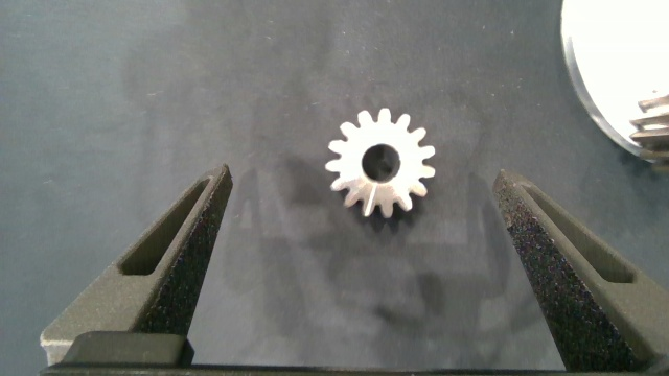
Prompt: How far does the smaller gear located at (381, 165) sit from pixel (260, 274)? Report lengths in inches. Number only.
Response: 3.1

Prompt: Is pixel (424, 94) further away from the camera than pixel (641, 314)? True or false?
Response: true

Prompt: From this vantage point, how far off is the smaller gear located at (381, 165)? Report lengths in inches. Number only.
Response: 6.2

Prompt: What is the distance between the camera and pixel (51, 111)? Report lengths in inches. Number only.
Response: 6.3

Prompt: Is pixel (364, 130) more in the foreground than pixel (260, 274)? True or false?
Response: true

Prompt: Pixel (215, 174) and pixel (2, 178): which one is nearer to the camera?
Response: pixel (215, 174)

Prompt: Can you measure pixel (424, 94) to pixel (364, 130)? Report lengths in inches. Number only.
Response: 1.7

